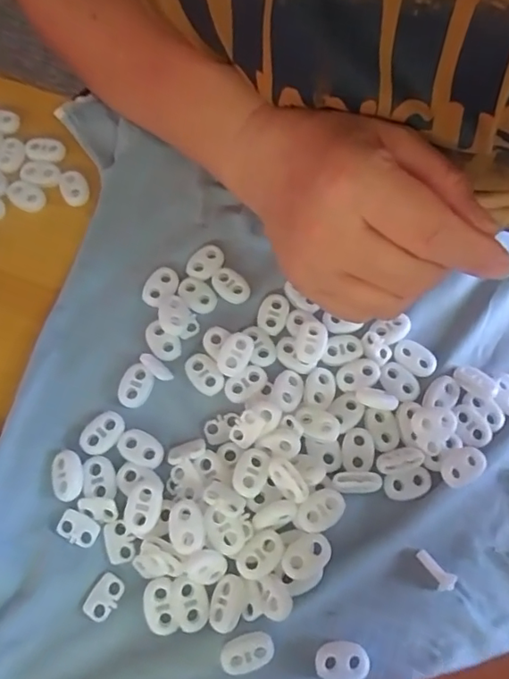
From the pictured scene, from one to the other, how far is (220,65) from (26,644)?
27.5cm

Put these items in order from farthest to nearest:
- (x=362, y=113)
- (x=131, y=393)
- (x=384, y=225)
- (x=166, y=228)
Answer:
(x=166, y=228)
(x=131, y=393)
(x=362, y=113)
(x=384, y=225)

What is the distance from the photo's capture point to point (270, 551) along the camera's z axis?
0.735 feet

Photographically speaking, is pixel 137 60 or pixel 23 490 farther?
pixel 137 60

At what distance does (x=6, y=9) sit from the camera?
3.295 feet

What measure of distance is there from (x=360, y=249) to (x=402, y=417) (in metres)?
0.092

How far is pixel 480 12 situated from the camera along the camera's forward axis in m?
0.197

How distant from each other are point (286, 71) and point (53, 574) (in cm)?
24.0

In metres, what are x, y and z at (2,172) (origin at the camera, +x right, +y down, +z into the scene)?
(-0.144, -0.095, 0.295)

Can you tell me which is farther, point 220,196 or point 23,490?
point 220,196

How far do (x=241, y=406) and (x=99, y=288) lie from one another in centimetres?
9.8

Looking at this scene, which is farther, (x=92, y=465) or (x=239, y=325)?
(x=239, y=325)

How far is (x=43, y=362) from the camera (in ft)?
0.836

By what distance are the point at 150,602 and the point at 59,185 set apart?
223 mm

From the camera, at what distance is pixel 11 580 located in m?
0.223

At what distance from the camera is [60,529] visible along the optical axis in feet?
0.758

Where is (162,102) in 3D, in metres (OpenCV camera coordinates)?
(-0.049, -0.127, 0.278)

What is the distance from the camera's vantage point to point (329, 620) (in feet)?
0.743

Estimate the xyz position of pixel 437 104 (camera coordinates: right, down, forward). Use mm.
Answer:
(80, -103, 227)

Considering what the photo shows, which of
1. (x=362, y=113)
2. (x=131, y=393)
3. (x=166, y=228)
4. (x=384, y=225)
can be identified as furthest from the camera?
(x=166, y=228)

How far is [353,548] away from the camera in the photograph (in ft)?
0.776

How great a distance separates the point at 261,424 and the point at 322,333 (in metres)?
0.056

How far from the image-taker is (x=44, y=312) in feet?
0.906
